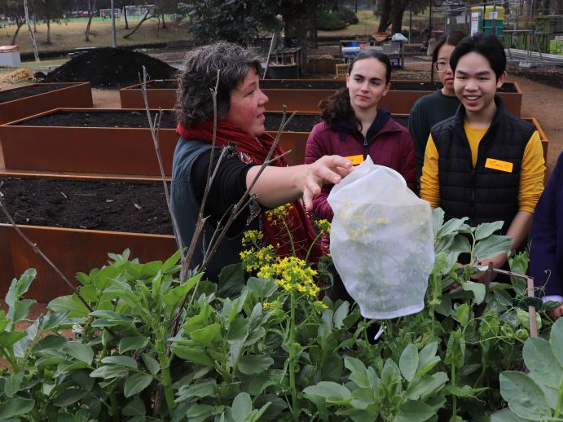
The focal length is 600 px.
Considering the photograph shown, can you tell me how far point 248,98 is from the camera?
2.05 metres

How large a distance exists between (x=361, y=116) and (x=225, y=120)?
3.65ft

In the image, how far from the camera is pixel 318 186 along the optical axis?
47.9 inches

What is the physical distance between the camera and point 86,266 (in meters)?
4.30

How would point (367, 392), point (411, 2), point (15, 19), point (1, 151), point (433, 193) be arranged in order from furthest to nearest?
point (15, 19)
point (411, 2)
point (1, 151)
point (433, 193)
point (367, 392)

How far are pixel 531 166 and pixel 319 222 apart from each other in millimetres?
1566

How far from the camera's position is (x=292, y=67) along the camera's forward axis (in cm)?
1480

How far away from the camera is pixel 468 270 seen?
117cm

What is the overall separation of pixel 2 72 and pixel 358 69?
16.4 metres

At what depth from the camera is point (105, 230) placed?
4398 millimetres

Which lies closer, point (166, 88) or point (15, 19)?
point (166, 88)

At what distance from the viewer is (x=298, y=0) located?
45.4 feet

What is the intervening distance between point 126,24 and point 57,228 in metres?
45.7

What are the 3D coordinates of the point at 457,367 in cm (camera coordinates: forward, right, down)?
(101, 30, 26)

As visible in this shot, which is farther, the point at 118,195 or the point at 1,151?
the point at 1,151

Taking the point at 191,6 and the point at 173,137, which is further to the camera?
the point at 191,6

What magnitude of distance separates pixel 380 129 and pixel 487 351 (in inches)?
79.6

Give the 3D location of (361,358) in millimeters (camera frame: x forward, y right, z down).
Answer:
(1094, 145, 268)

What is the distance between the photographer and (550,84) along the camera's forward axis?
13931 mm

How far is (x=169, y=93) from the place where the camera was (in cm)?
1060

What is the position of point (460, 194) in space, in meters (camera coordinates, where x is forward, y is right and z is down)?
(2.63, 0.79, -0.07)

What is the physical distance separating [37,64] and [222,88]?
23.3 m

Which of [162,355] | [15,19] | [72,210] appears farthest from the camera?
[15,19]
